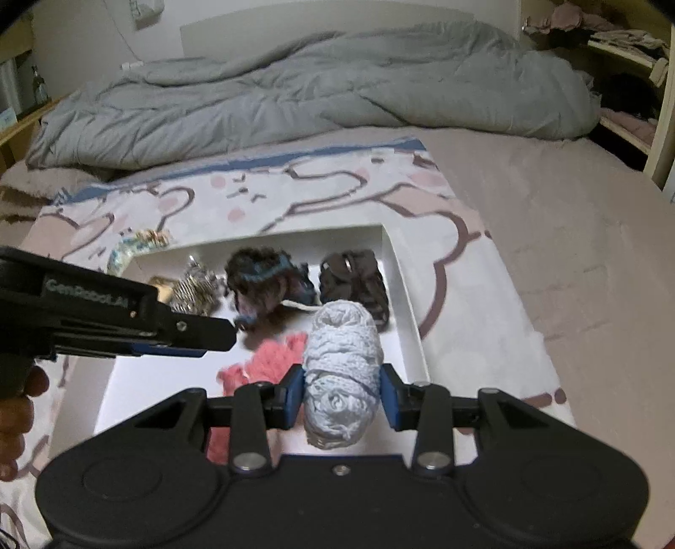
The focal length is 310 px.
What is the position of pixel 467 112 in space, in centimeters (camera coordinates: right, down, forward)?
(31.9, -47.1, 67.5)

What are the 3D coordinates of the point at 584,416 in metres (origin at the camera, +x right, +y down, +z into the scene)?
(0.228, 0.116, 0.217)

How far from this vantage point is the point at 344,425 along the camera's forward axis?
11.6 cm

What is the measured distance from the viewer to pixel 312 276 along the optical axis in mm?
348

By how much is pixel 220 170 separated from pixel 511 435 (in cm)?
65.8

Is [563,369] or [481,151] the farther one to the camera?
[481,151]

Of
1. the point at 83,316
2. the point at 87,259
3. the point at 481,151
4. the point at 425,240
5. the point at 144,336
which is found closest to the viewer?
the point at 83,316

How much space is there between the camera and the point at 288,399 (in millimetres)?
100

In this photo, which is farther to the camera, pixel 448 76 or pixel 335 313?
pixel 448 76

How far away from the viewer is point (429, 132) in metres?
0.676

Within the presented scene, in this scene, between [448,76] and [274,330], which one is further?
[448,76]

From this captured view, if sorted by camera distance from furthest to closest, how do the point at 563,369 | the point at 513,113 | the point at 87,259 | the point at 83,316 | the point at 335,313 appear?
the point at 513,113 > the point at 87,259 > the point at 563,369 > the point at 335,313 > the point at 83,316

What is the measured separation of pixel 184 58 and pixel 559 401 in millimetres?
1448

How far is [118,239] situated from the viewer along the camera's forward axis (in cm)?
44.0

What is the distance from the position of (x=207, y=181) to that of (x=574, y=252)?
2.119ft

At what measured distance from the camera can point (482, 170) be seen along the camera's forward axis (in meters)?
0.538

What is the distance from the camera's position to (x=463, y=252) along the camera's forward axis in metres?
0.339

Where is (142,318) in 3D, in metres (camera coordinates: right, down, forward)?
(-0.074, 0.009, 0.097)

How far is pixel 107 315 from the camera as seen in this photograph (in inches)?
3.32

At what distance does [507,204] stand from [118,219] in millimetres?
711

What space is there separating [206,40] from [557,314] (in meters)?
1.400

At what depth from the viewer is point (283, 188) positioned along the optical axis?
497 mm

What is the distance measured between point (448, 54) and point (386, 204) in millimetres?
789
